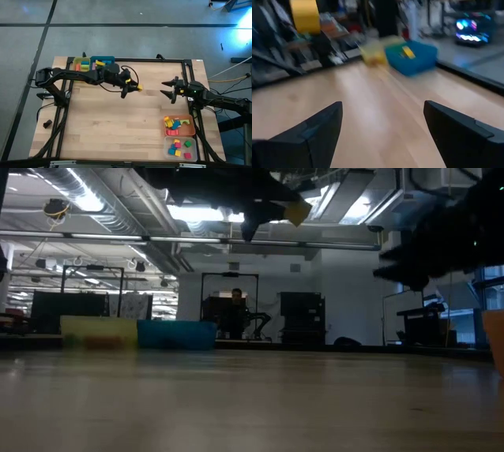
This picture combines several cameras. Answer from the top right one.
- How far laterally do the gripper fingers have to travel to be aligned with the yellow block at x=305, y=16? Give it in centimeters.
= 8.7 left
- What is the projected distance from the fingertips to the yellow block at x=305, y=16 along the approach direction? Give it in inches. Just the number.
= 4.1
